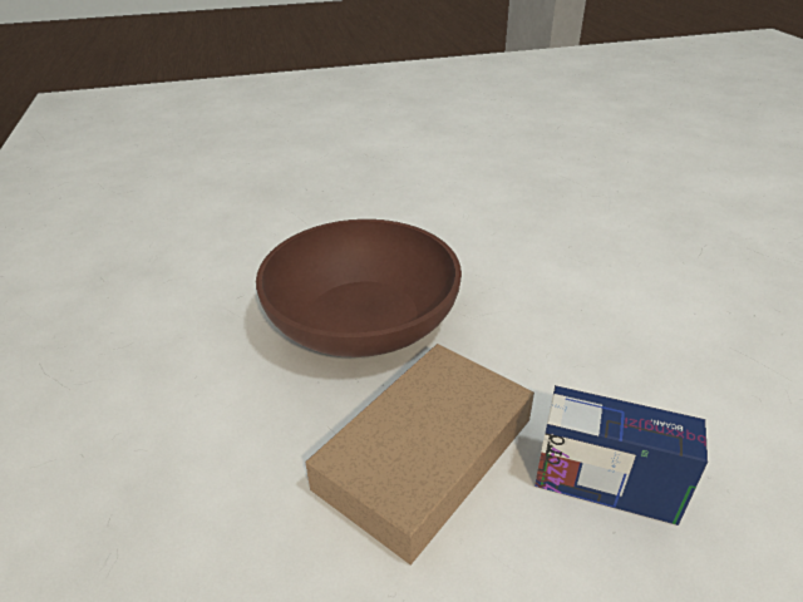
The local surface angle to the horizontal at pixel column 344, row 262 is 44 deg.
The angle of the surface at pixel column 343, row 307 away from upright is 90 deg.
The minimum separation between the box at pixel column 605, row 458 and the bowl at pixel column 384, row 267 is 3 inches.
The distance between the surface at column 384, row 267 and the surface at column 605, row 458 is 9 inches.
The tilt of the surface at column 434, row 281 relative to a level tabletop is 50 deg.
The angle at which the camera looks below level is 38 deg.
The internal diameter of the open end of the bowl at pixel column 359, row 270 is 5 inches.
